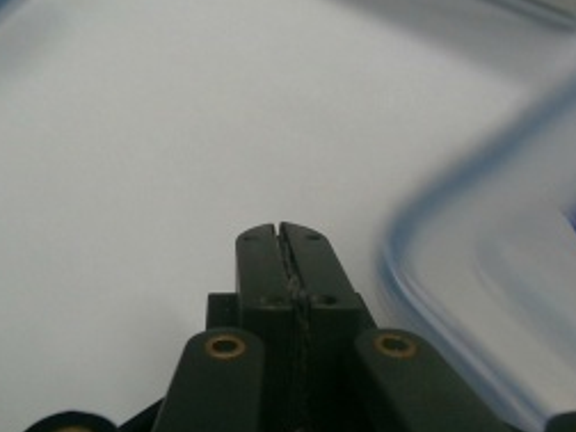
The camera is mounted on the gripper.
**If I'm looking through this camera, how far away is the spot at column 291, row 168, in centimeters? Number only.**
19.8

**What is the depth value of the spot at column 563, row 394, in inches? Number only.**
6.0

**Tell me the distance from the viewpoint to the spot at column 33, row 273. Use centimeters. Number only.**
17.7

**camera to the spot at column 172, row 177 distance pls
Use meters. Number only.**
0.198

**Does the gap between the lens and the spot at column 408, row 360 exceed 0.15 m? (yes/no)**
no

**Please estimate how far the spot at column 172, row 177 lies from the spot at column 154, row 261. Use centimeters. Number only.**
3.8

